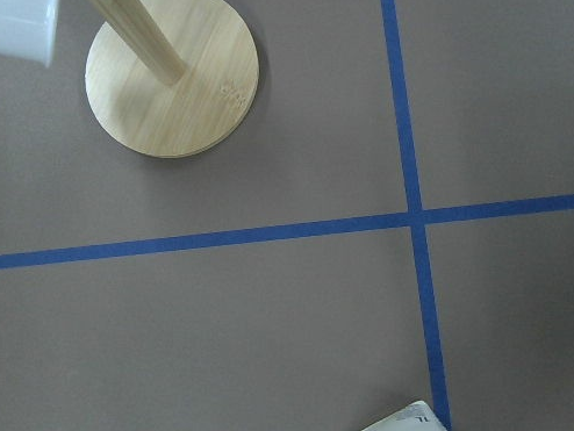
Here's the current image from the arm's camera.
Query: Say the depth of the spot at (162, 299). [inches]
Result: 14.9 in
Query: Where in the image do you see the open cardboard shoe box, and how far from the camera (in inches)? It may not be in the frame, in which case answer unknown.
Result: unknown
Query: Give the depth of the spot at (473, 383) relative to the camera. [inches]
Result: 14.2 in
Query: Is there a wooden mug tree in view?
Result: yes
